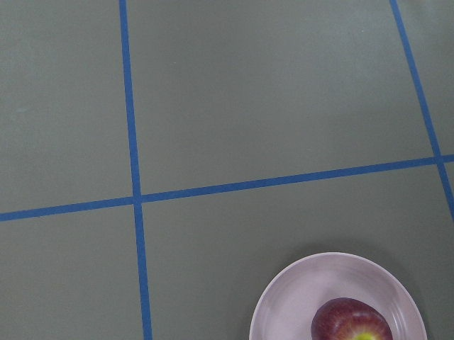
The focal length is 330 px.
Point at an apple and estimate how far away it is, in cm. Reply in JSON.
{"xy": [344, 318], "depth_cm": 33.5}
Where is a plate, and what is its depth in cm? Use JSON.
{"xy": [319, 278], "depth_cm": 40.3}
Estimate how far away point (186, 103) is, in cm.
45.7
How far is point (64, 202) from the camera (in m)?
0.42
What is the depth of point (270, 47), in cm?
47.7
